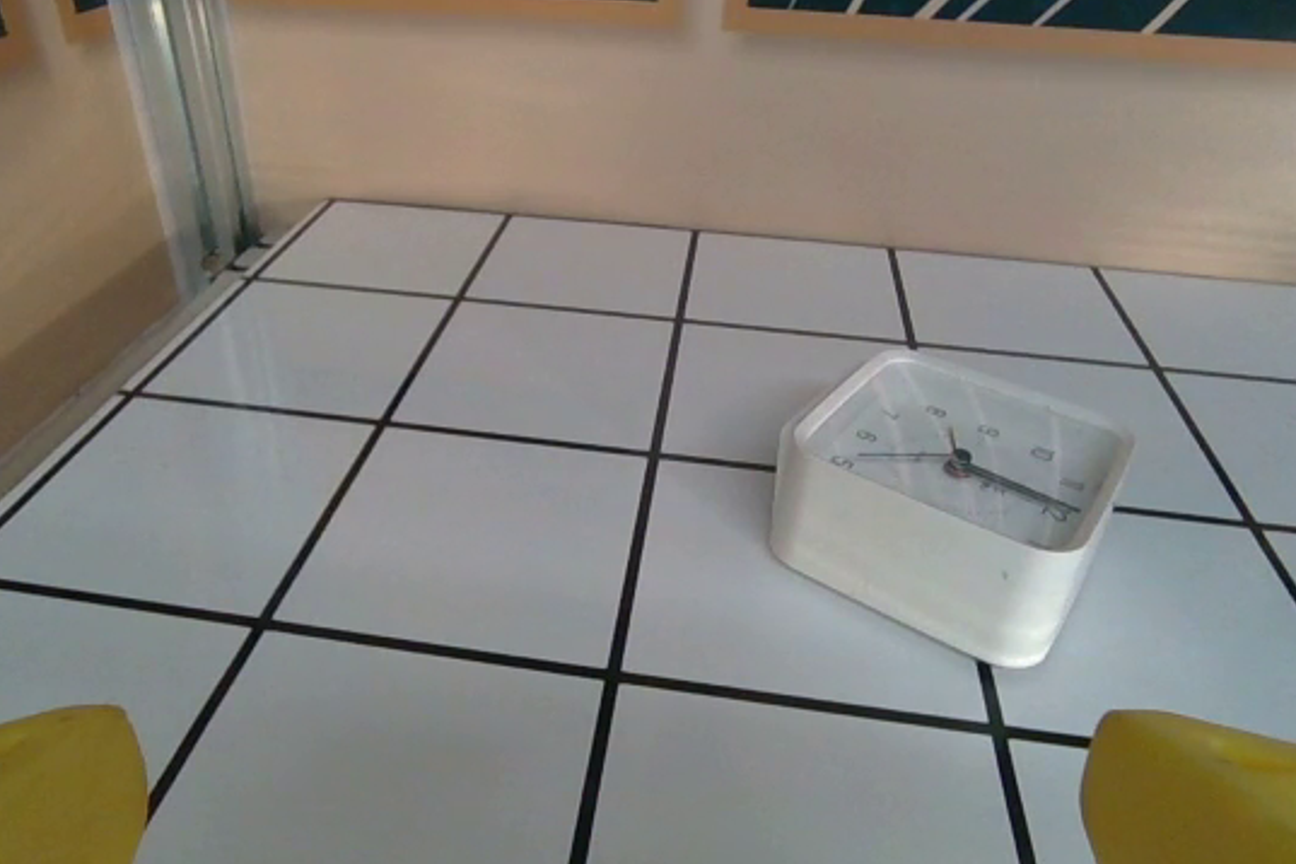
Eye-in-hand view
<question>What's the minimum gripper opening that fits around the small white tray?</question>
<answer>8.7 centimeters</answer>
